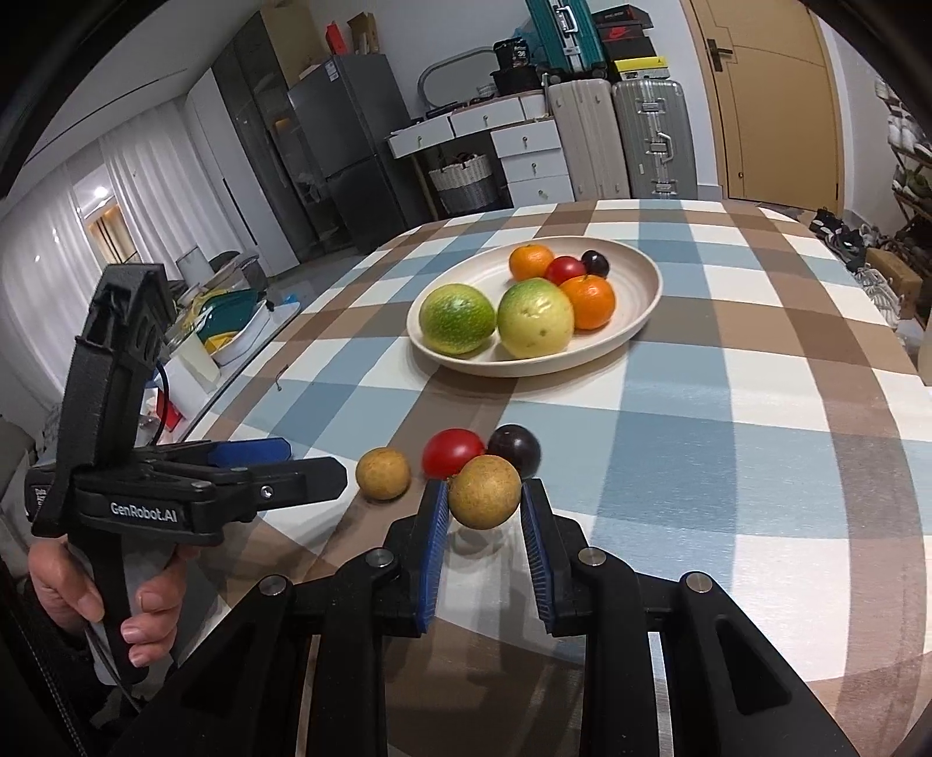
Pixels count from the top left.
toward the cream plate @ [635, 279], the camera-relative depth direction for the small round tan-brown fruit @ [483, 498]: farther
Since the cream plate @ [635, 279] won't move, the red tomato @ [451, 448] must go to the right in the image to meet it.
Considering only the image's vertical axis, the way the dark fruit @ [512, 442] lies from the cream plate @ [635, 279] is down.
If the robot picked up the small round tan-brown fruit @ [483, 498], it would carry it to the cream plate @ [635, 279] by moving it to the right in the frame.
Pushing the dark fruit @ [512, 442] to the cream plate @ [635, 279] moves it, in depth from the camera, farther
the depth move for the cream plate @ [635, 279] to reach the red tomato @ [451, 448], relative to the camera, is closer
